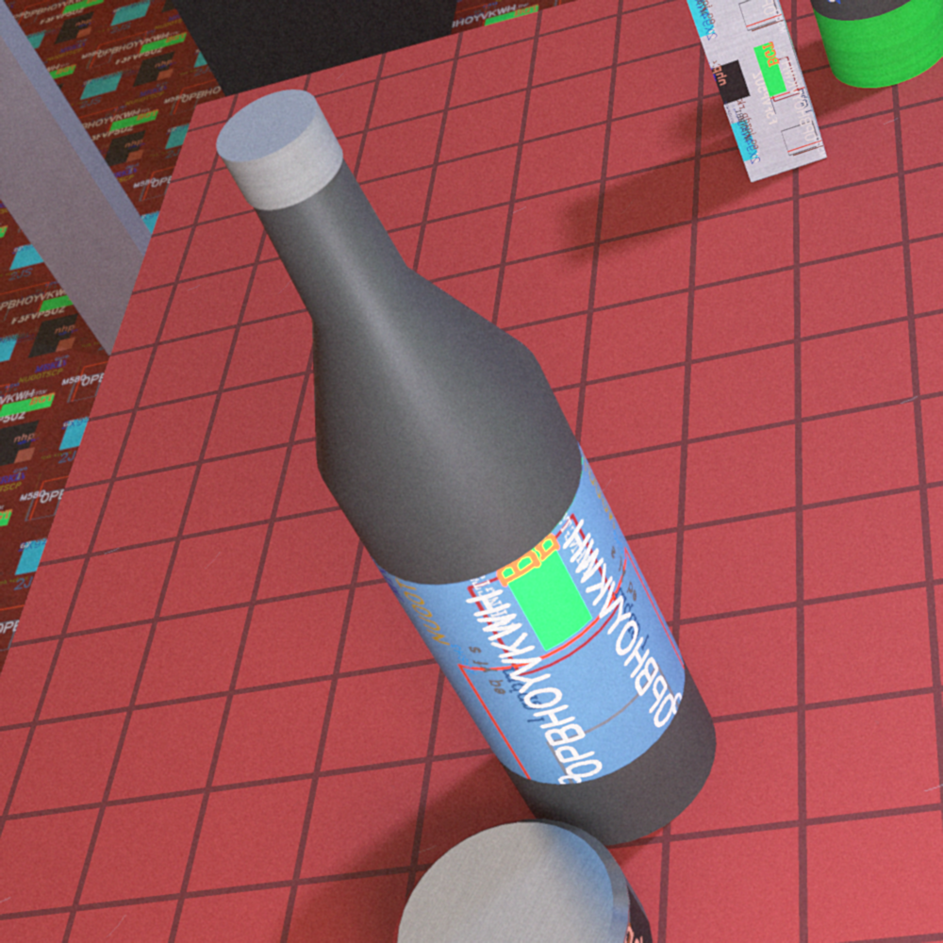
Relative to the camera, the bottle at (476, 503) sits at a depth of 57.1 cm.
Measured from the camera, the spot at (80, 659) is 86.7 cm away.
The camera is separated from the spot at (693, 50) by 101.6 cm.
